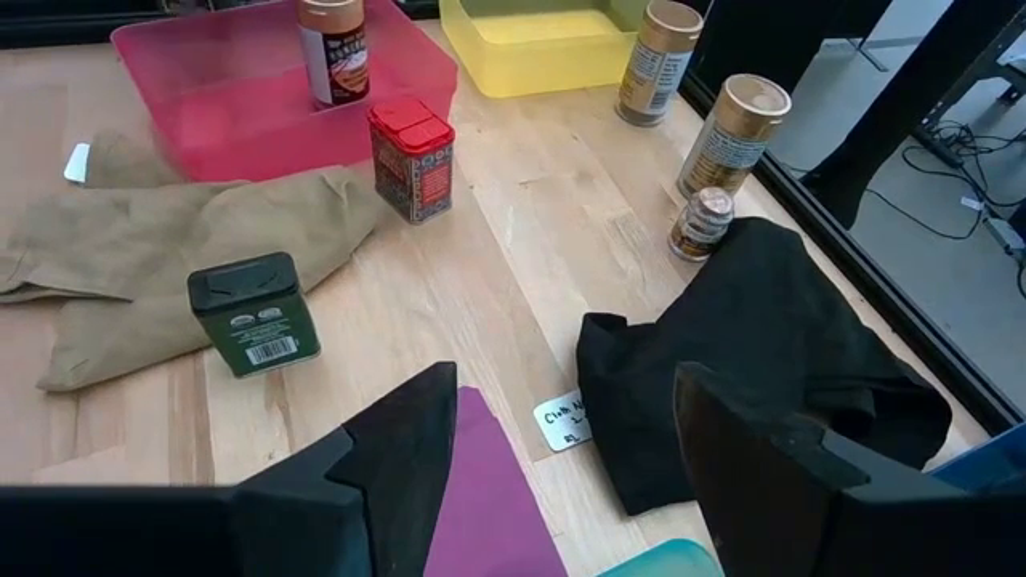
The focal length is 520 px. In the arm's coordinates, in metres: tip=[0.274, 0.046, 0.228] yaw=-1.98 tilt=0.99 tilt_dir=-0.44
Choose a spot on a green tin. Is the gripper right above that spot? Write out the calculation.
Green tin: pixel (250, 311)
Going straight down, the gripper lands at: (513, 557)
Offset right in the image ≈ -0.158 m
Offset up in the image ≈ 0.119 m
Image right, in the arm's axes = (cos(yaw), sin(yaw)) = (cos(-1.98), sin(-1.98)) = (-0.398, -0.917)
Image up, in the arm's axes = (-sin(yaw), cos(yaw)) = (0.917, -0.398)
Move = offset right * image right + offset up * image up = -0.158 * (-0.398, -0.917) + 0.119 * (0.917, -0.398) = (0.172, 0.098) m
Goal = tip + move = (0.274, 0.046) + (0.172, 0.098) = (0.446, 0.144) m
Distance to move = sqrt(0.172^2 + 0.098^2) = 0.198 m
Lined up (within 0.02 m)? 0.198 >= 0.02, so no
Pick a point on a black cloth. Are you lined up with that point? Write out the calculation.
Black cloth: pixel (760, 321)
Going straight down, the gripper lands at: (513, 557)
Offset right in the image ≈ 0.183 m
Offset up in the image ≈ 0.163 m
Image right, in the arm's axes = (cos(yaw), sin(yaw)) = (cos(-1.98), sin(-1.98)) = (-0.398, -0.917)
Image up, in the arm's axes = (-sin(yaw), cos(yaw)) = (0.917, -0.398)
Move = offset right * image right + offset up * image up = 0.183 * (-0.398, -0.917) + 0.163 * (0.917, -0.398) = (0.077, -0.233) m
Goal = tip + move = (0.274, 0.046) + (0.077, -0.233) = (0.351, -0.187) m
Distance to move = sqrt(0.077^2 + (-0.233)^2) = 0.245 m
Lined up (within 0.02 m)? 0.245 >= 0.02, so no
